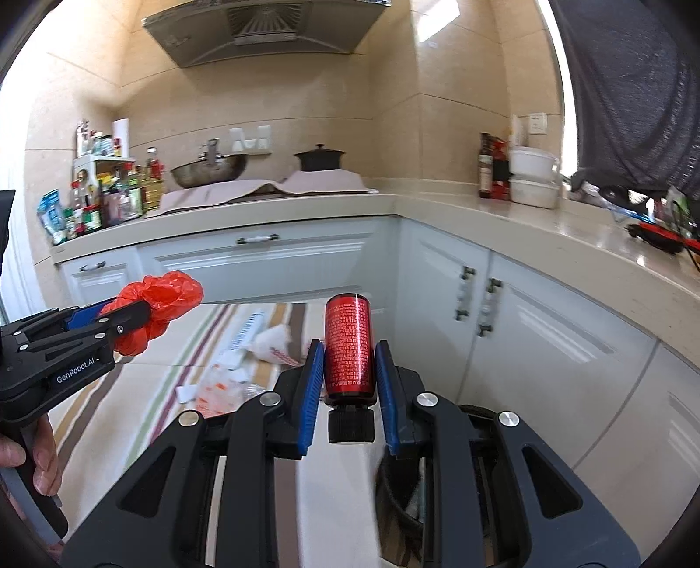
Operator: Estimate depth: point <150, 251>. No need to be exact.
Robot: 638 mm
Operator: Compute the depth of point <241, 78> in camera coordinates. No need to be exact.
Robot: 945 mm
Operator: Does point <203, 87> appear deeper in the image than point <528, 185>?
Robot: Yes
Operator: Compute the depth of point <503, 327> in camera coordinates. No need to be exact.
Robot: 437 mm
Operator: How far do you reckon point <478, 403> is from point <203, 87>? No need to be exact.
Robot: 1622 mm
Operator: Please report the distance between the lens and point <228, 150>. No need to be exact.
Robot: 1018 mm
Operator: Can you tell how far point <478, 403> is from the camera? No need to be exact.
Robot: 514 mm
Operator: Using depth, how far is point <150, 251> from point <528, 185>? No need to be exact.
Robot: 1192 mm
